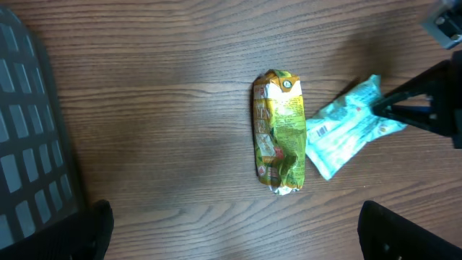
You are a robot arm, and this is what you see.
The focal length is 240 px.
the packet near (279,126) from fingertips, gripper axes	5.3 cm right; 3.7 cm down; 16.4 cm forward
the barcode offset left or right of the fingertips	11.4 cm right
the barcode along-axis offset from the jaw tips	19.6 cm
